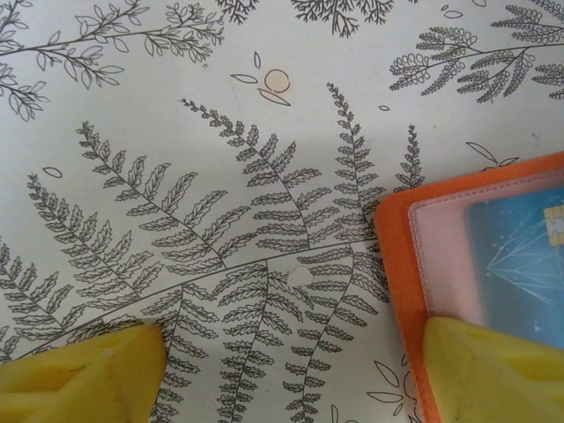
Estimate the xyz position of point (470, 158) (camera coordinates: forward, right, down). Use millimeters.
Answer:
(107, 58, -17)

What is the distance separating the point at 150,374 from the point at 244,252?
0.039 m

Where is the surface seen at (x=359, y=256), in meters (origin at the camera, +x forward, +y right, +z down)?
(0.102, 0.022, 0.013)

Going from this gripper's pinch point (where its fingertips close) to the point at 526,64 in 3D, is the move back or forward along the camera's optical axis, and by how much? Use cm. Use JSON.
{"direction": "forward", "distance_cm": 1.8}

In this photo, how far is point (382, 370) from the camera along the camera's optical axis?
101mm

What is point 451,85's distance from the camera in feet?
0.354

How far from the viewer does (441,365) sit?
8.3 cm

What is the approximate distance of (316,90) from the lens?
0.103 m

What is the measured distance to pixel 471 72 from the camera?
109 mm

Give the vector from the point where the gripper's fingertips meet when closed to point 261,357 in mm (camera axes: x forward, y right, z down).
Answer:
(4, -9, 7)

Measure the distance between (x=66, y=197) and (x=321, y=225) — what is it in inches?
2.83

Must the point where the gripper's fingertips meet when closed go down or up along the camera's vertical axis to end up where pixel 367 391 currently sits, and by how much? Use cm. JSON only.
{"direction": "down", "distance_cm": 1.9}

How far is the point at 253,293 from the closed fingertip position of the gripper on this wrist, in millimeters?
16

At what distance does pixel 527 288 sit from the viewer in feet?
0.323

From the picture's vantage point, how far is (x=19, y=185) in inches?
3.65

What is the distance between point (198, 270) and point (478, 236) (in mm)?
81

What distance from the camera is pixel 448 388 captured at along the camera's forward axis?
0.079 metres

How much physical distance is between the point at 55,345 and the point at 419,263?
4.03 inches

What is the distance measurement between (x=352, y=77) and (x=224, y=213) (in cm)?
5.7

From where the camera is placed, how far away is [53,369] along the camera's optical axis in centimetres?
7.2

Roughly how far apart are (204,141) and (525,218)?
95 mm

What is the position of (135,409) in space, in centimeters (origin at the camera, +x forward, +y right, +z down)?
(7.9, -3.5, 4.6)
